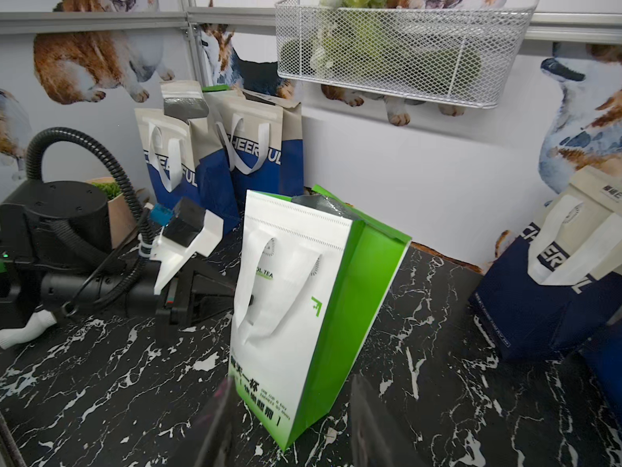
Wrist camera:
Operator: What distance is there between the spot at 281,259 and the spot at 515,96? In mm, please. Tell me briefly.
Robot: Best guess: 501 mm.
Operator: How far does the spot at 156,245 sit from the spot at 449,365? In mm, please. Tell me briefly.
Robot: approx 466 mm
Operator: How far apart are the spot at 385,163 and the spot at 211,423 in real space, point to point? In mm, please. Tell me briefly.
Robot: Somewhere around 643 mm.
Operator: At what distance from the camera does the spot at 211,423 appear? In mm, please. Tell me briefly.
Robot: The spot at 211,423 sits about 68 mm away.
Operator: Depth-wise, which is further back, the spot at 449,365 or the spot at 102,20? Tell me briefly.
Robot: The spot at 102,20 is deeper.
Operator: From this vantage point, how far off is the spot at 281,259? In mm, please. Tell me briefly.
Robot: I'd say 244 mm.
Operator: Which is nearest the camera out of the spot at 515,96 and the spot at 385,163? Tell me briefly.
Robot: It's the spot at 515,96.
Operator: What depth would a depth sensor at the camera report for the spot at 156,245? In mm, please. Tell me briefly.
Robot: 238 mm, roughly.
